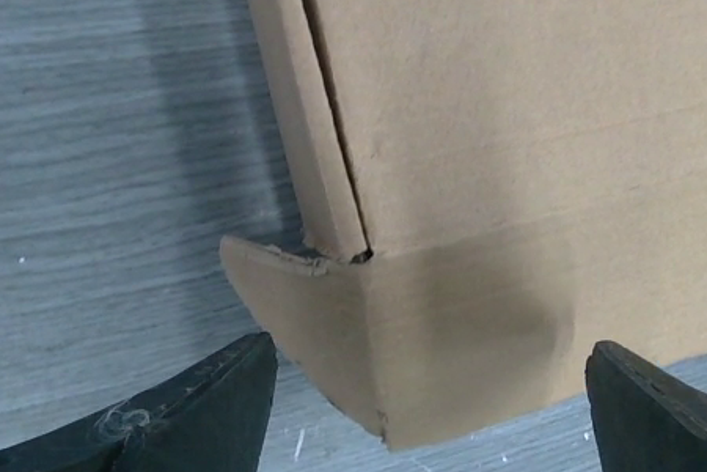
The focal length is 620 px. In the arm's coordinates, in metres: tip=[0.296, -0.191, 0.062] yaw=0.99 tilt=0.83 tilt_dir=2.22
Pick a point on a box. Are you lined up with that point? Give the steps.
Box: pixel (578, 118)
Going straight down, the gripper lands at: (425, 345)
Offset right in the image ≈ 0.032 m
Offset up in the image ≈ 0.055 m
Image right, in the arm's axes = (cos(yaw), sin(yaw)) = (cos(0.99), sin(0.99)) = (0.549, 0.836)
Image up, in the arm's axes = (-sin(yaw), cos(yaw)) = (-0.836, 0.549)
Move = offset right × image right + offset up × image up = 0.032 × (0.549, 0.836) + 0.055 × (-0.836, 0.549) = (-0.028, 0.057) m
Goal = tip + move = (0.296, -0.191) + (-0.028, 0.057) = (0.268, -0.134) m
Length of the move = √((-0.028)² + 0.057²) = 0.064 m
Lined up (within 0.02 m)? 0.064 ≥ 0.02, so no
